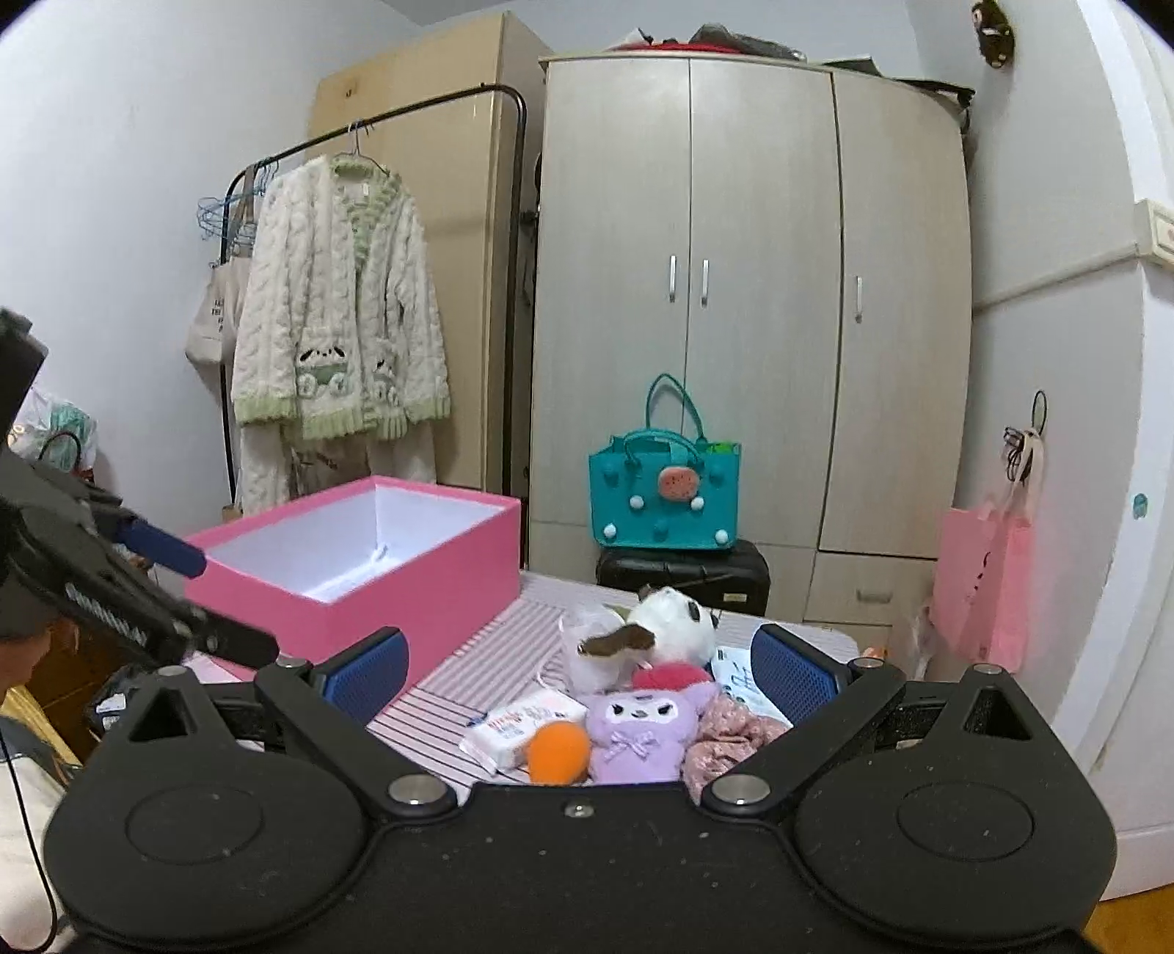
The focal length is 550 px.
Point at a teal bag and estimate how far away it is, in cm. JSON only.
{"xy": [662, 488], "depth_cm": 102.4}
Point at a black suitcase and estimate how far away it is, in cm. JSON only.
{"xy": [731, 577], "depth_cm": 102.0}
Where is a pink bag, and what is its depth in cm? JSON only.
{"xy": [980, 610], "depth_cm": 76.5}
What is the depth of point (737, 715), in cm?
32.3
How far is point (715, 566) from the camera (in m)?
1.040
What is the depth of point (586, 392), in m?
1.203
